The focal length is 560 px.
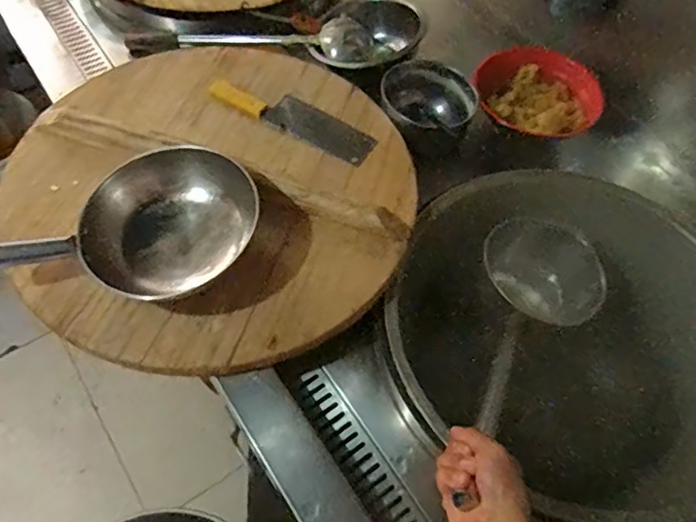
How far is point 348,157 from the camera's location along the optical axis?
850 mm

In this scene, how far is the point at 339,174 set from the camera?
832 mm

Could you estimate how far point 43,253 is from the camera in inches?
25.95

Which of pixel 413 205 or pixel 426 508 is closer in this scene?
pixel 426 508

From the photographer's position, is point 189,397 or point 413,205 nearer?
point 413,205

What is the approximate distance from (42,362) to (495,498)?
4.648ft

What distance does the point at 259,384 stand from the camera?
71.6 cm

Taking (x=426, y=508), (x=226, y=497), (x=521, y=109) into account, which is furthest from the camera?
(x=226, y=497)

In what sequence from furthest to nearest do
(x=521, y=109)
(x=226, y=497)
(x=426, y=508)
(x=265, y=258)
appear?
(x=226, y=497), (x=521, y=109), (x=265, y=258), (x=426, y=508)

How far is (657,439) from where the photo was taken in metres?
0.690

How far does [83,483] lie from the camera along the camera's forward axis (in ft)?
4.571

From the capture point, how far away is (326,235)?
0.758 m

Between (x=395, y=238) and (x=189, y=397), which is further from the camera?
(x=189, y=397)

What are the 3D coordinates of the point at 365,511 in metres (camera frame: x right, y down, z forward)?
(0.020, 0.295, 0.659)

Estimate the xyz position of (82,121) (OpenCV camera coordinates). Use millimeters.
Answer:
(-378, -198, 799)

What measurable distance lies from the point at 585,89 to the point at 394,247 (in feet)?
1.623

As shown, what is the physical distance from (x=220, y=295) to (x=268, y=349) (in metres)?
0.097

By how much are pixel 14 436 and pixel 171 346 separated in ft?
3.344

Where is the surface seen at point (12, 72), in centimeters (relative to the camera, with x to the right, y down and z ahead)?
(-92.6, -51.9, 154.7)

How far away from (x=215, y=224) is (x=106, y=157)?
20.6cm

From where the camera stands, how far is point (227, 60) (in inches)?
37.08

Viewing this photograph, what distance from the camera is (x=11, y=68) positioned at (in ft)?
5.069

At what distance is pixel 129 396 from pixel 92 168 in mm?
849
